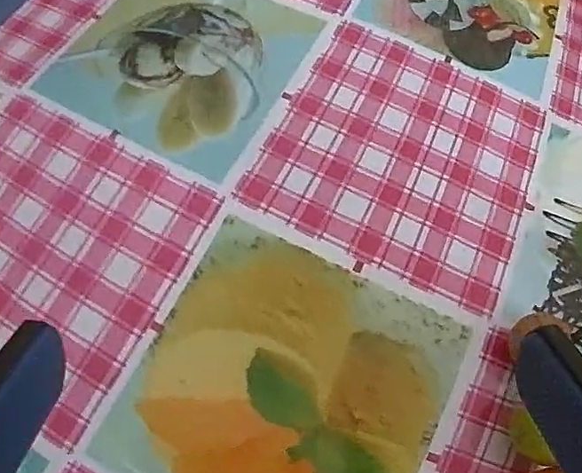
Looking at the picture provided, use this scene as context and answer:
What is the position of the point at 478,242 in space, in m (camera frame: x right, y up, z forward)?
(0.083, -0.004, 0.232)

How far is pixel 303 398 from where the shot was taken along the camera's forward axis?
200 millimetres

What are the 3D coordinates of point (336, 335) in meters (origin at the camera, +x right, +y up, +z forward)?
(0.018, -0.039, 0.211)

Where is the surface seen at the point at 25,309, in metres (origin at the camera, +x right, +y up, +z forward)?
(-0.107, -0.032, 0.202)

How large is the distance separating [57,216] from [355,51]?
0.169 meters

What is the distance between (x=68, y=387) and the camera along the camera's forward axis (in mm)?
193

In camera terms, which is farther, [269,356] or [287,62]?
[287,62]

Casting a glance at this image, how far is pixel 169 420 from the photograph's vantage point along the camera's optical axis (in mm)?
193

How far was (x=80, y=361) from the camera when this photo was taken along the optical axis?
197 millimetres

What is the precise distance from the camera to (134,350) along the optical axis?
20.2cm

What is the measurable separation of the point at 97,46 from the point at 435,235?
193mm

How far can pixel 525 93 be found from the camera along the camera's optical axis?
269mm

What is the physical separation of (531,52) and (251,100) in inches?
6.56

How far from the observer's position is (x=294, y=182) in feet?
0.776

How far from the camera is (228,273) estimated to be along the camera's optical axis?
0.714ft

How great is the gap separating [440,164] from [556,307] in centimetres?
8.6

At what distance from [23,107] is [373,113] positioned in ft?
0.566

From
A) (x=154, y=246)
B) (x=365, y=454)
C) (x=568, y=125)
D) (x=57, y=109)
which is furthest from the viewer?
(x=568, y=125)

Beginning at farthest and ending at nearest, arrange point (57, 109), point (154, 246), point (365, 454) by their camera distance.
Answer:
point (57, 109)
point (154, 246)
point (365, 454)

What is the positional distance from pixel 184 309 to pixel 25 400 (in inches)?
4.86

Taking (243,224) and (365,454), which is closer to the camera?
(365,454)

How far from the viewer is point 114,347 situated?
0.201m
